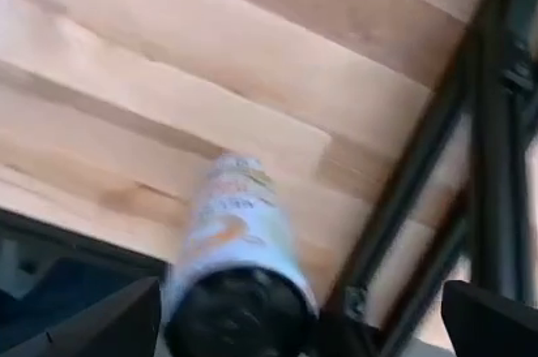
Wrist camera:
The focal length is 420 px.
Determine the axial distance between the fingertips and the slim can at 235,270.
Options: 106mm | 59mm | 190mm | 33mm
33mm
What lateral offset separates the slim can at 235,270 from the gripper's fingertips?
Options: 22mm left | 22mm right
22mm left
